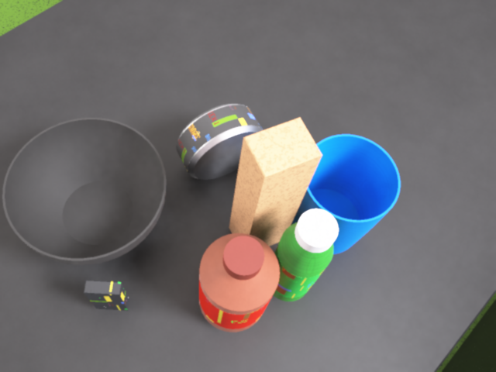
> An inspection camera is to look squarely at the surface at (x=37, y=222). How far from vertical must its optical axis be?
53°.
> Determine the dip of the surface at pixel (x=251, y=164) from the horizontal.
90°.
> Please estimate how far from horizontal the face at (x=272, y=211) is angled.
90°.
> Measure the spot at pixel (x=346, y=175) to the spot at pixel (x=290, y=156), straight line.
17.3 centimetres.
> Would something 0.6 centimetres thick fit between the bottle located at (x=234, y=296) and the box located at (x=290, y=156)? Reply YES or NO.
YES.
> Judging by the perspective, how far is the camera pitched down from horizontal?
64°.
